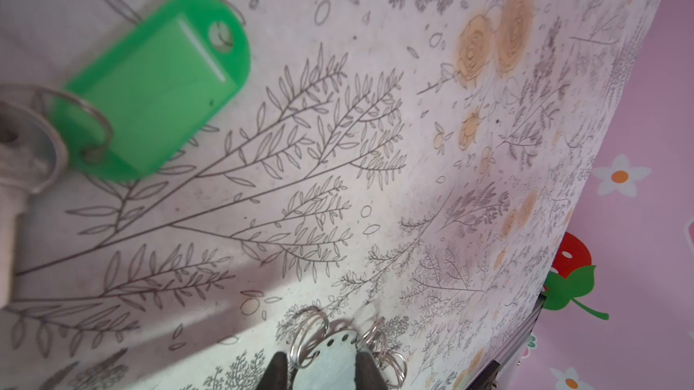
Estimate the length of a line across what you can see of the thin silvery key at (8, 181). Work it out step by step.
True size ≈ 4.1 cm
Edges: (8, 101), (8, 303)
Apparent size = 303 - 101 = 202 px
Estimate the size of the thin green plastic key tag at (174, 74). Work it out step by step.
True size ≈ 5.0 cm
Edges: (70, 161), (239, 21)
Apparent size = sqrt((239 - 70)^2 + (161 - 21)^2) = 219 px
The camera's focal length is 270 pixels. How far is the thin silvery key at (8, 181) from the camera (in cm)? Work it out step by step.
Depth = focal length * true size / apparent size = 270 * 4.1 / 202 = 5.5 cm
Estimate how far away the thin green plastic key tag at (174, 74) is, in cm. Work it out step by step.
Depth = focal length * true size / apparent size = 270 * 5.0 / 219 = 6.2 cm
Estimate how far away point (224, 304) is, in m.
0.10
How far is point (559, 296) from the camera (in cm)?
52.0
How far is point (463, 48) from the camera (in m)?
0.13
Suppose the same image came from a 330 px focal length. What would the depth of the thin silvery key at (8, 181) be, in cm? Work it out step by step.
Depth = focal length * true size / apparent size = 330 * 4.1 / 202 = 6.7 cm
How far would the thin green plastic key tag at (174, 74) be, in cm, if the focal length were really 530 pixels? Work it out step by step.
Depth = focal length * true size / apparent size = 530 * 5.0 / 219 = 12.1 cm
